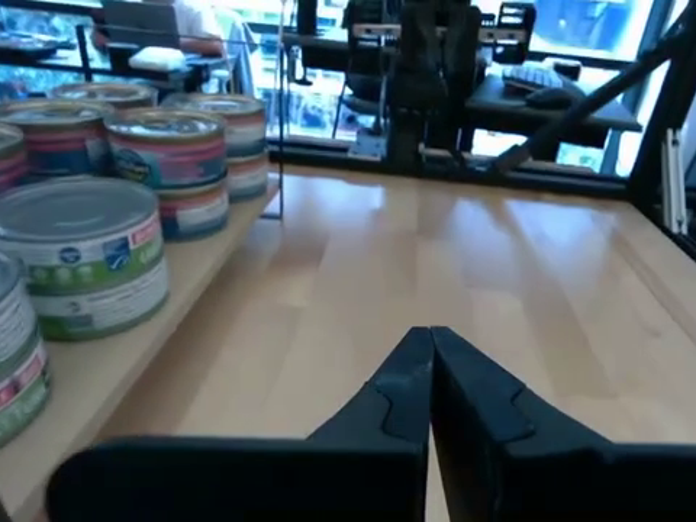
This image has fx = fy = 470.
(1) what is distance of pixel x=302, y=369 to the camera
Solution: around 30.4 cm
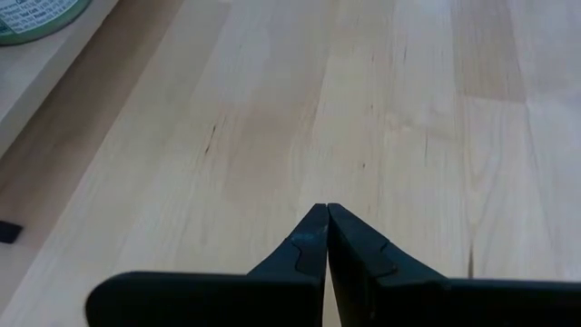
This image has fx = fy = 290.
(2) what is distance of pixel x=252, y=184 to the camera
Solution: around 17.3 cm
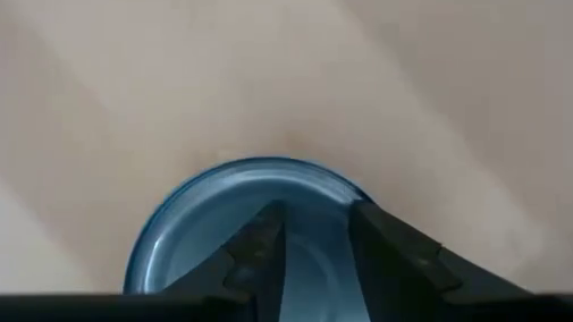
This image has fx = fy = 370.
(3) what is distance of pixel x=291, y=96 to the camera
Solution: around 14.1 cm
